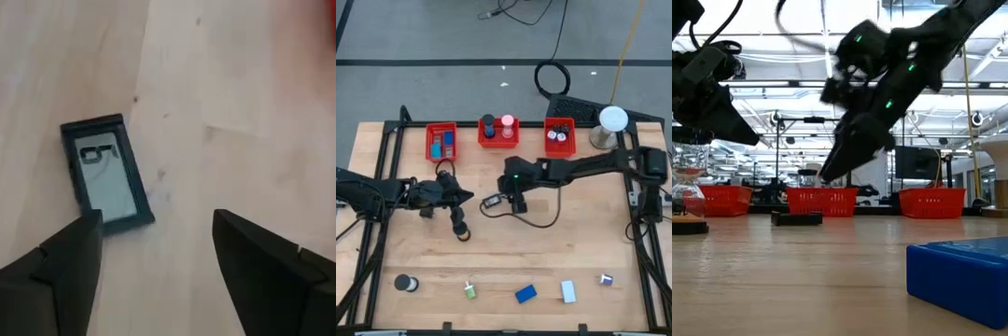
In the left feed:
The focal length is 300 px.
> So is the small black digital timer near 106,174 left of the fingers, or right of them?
Left.
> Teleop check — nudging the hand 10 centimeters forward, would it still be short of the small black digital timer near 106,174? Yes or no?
No.
